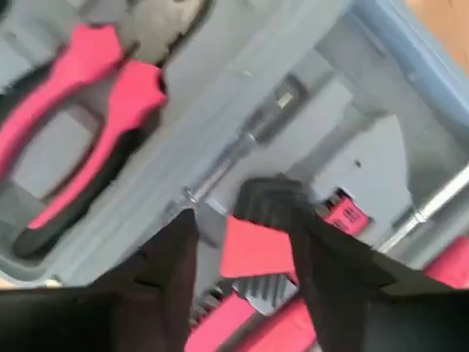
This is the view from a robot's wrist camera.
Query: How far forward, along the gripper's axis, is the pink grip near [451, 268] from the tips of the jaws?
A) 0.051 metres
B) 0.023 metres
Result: A)
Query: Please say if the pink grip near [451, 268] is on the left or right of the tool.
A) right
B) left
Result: A)
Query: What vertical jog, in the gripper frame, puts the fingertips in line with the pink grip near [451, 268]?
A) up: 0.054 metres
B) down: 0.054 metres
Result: B)
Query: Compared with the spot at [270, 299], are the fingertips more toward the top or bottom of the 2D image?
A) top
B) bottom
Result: A)
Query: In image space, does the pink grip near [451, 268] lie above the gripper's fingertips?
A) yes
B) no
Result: B)
